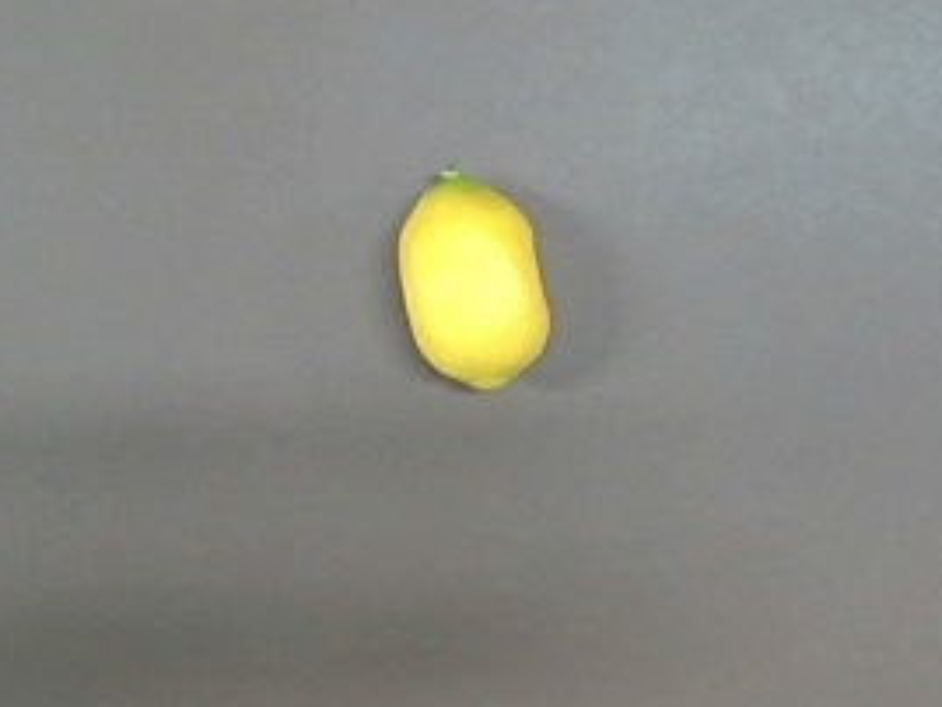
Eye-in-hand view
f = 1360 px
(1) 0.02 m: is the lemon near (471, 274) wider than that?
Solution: Yep.
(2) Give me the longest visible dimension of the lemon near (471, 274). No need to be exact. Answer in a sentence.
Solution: The real-world length of the lemon near (471, 274) comes to approximately 0.09 m.
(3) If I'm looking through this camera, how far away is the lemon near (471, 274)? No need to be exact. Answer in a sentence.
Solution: In camera coordinates, the lemon near (471, 274) has a depth of 0.53 m.
